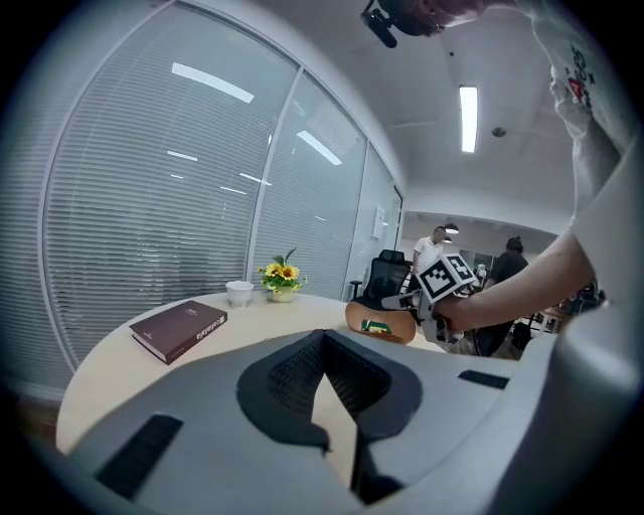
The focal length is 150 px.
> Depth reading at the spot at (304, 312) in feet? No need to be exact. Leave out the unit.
2
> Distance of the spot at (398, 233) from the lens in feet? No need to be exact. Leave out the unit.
10
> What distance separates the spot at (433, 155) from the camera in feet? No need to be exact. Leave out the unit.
8
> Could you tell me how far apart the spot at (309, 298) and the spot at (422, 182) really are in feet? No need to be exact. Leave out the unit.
12
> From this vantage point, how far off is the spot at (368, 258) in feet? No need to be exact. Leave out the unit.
7
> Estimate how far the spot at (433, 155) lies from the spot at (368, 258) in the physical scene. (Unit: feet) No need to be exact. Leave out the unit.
9
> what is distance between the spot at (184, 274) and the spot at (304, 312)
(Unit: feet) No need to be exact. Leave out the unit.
2
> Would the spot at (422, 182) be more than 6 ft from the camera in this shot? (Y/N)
Y
